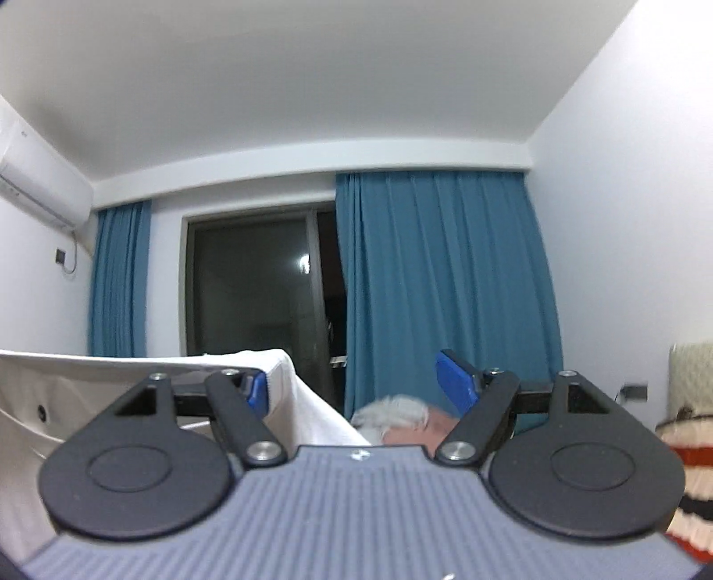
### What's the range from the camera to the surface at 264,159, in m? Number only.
1.94

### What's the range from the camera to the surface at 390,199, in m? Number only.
2.06

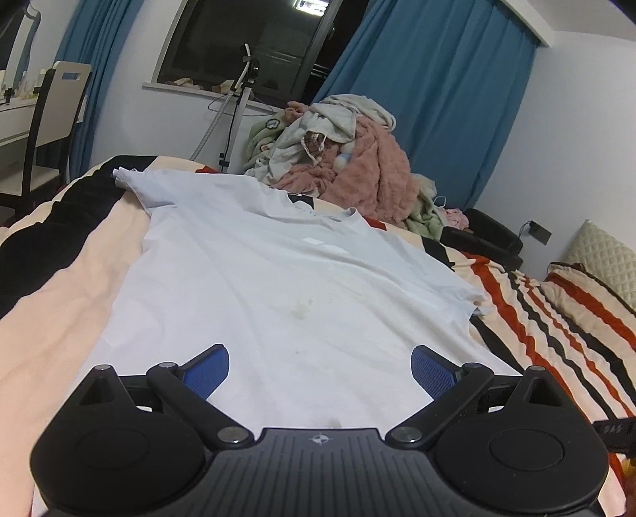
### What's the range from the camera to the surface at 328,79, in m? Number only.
1.47

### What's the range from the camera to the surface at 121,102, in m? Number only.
1.31

